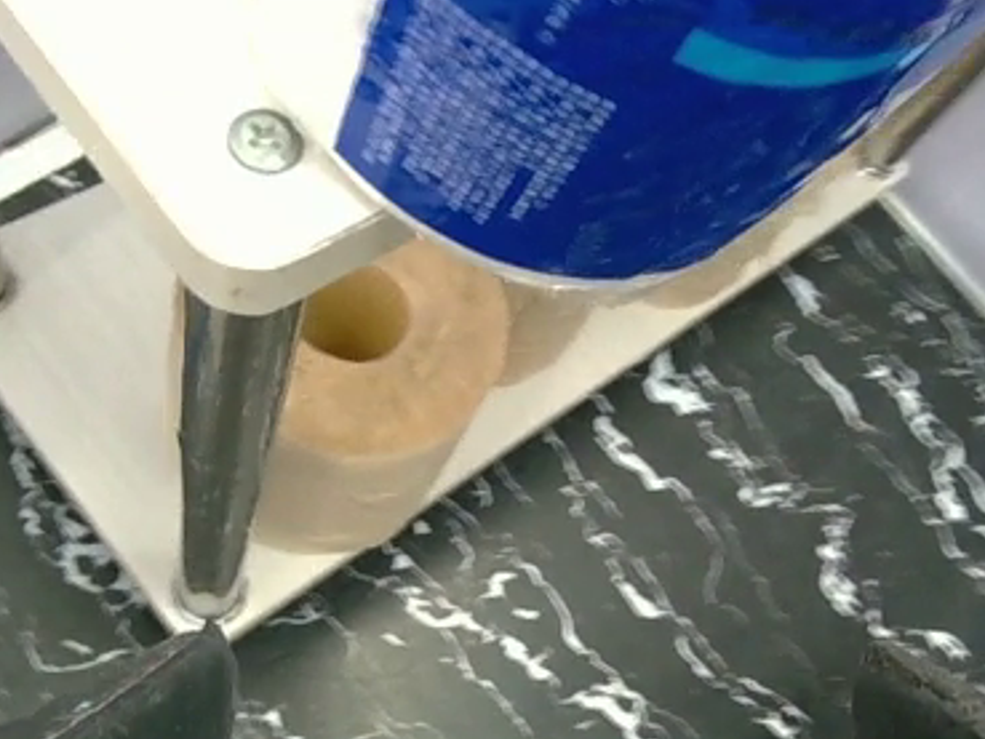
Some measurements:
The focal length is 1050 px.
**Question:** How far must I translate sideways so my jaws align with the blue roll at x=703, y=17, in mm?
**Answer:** right 19 millimetres

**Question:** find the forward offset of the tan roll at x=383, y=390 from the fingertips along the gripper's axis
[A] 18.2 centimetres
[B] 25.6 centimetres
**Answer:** [A] 18.2 centimetres

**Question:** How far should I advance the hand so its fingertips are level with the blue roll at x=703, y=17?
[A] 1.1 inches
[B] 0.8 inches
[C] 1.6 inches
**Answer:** [C] 1.6 inches

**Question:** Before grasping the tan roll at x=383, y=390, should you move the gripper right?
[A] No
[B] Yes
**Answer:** [A] No

